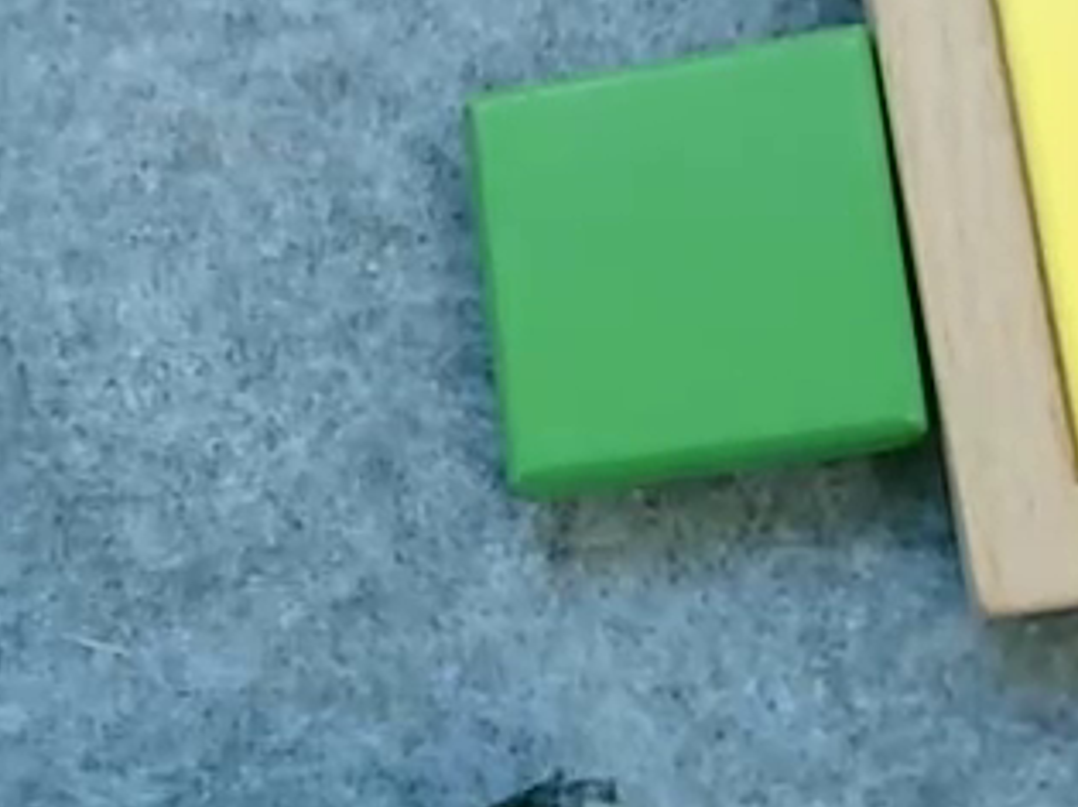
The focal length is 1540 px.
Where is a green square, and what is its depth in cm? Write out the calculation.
Pixel: (696, 258)
Edges: (485, 296), (898, 232)
Apparent span = sqrt((898 - 485)^2 + (296 - 232)^2) = 418 px
True span ≈ 3.3 cm
Distance = focal length * true span / apparent span = 1540 * 3.3 / 418 = 12.2 cm
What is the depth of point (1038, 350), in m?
0.121
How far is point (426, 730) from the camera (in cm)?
13.3
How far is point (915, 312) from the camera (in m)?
0.124
